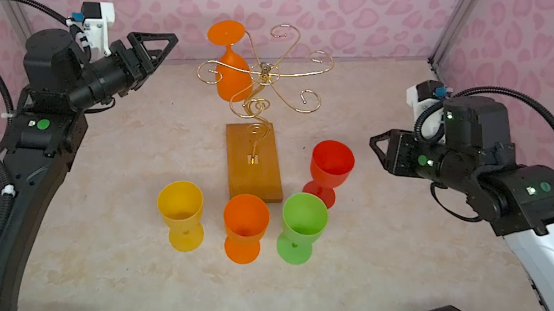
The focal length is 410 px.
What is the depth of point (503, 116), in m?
0.49
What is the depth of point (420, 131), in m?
0.58
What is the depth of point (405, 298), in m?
0.82
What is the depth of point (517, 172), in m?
0.47
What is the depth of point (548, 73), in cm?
86.8
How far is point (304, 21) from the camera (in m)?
1.16
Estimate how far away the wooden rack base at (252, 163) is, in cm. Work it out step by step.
Real size ≈ 12.2 cm
Opposite edges: (227, 164), (278, 162)
Size in pixels = √((278 − 227)² + (164 − 162)²) = 51 px
Depth = focal length × real size / size in pixels = 410 × 12.2 / 51 = 98.1 cm
